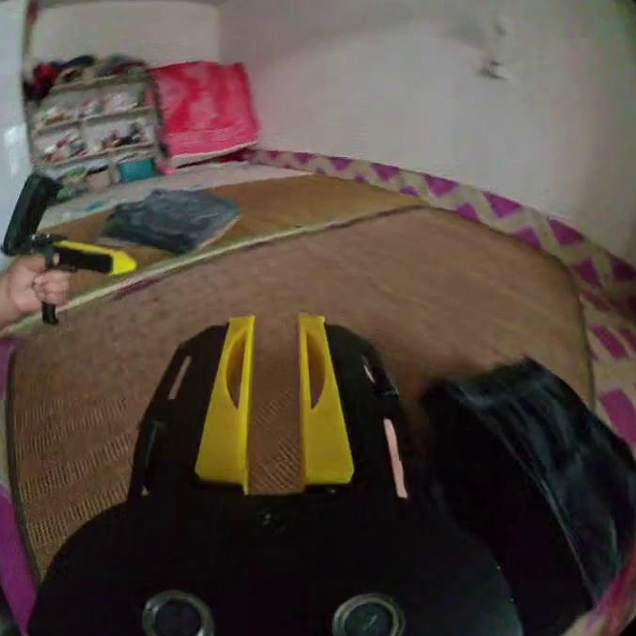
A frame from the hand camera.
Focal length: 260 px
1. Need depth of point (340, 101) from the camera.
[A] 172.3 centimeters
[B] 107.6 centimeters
A
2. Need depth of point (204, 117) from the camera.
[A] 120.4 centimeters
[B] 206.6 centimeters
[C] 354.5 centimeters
B
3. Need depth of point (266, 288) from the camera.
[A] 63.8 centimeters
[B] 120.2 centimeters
A
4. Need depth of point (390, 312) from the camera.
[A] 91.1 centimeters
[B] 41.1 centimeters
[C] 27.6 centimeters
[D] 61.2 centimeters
D
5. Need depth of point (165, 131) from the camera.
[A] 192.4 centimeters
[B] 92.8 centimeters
A
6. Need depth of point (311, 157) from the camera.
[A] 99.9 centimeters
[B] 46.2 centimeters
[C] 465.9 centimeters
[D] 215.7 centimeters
D
